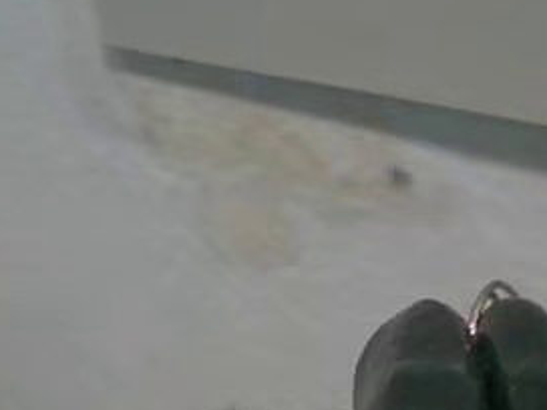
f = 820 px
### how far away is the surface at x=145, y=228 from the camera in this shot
Roughly 0.236 m

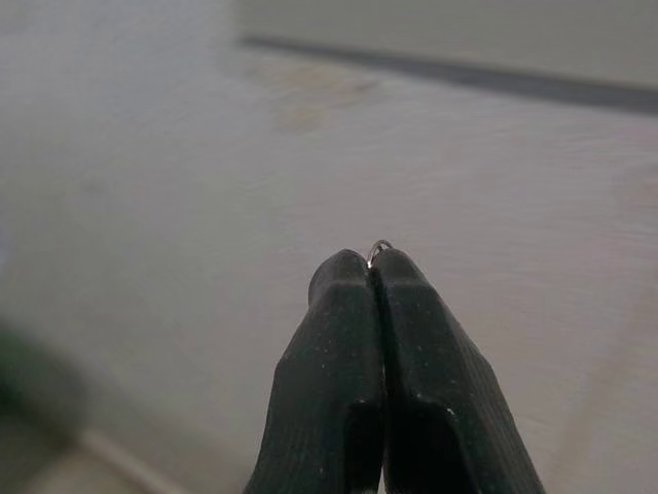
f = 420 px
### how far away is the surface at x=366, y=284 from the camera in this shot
Roughly 0.078 m

